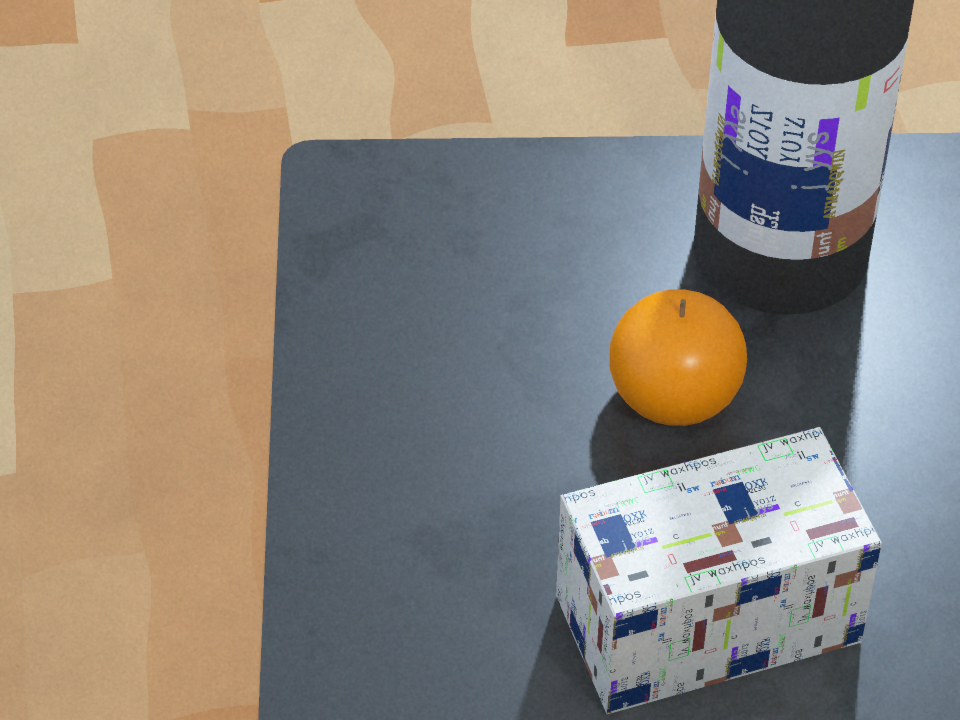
### What's the camera depth reading for the box at (715, 568)? A rough figure will do. Say it as you would aloud.
One hundred nine centimetres

### Between the box at (715, 568) and the spot at pixel (716, 337), how far is it? A rough figure will do. Say it as you would aloud.
Fifteen centimetres

### Report the depth value at the spot at pixel (618, 691). A rough figure will do. Say it as you would aloud.
One hundred twelve centimetres

### What depth would a depth sensor at the camera report for the spot at pixel (808, 134)? A rough figure will do. Say it as you would aloud.
One hundred nineteen centimetres

### Depth of the spot at pixel (153, 659) from the viewer? A rough figure will do. Say it as you would aloud.
One hundred fifteen centimetres

